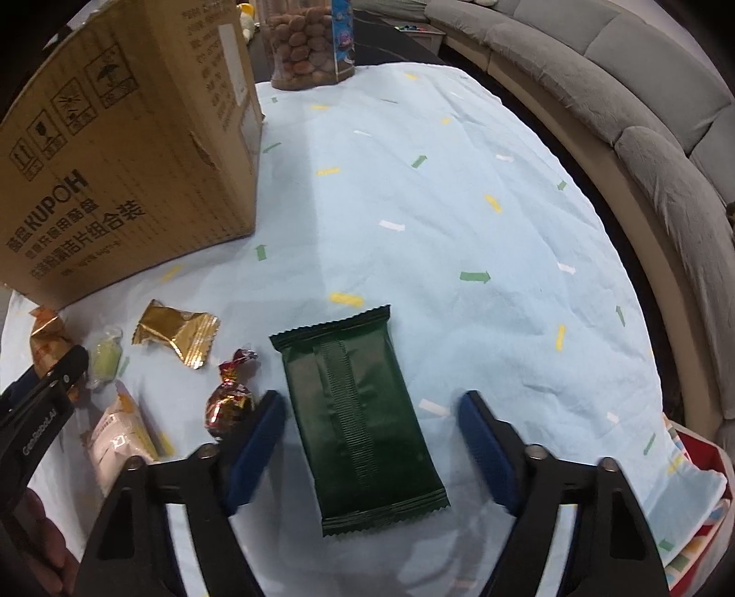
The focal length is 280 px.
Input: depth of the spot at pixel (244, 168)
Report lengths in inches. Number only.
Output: 5.3
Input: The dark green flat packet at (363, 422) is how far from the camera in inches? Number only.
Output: 4.2
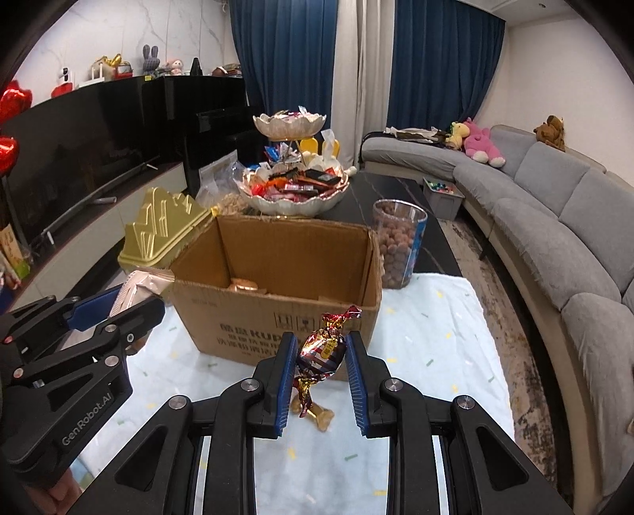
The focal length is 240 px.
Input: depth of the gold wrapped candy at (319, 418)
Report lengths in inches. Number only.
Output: 10.0
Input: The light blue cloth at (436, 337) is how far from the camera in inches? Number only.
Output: 14.0
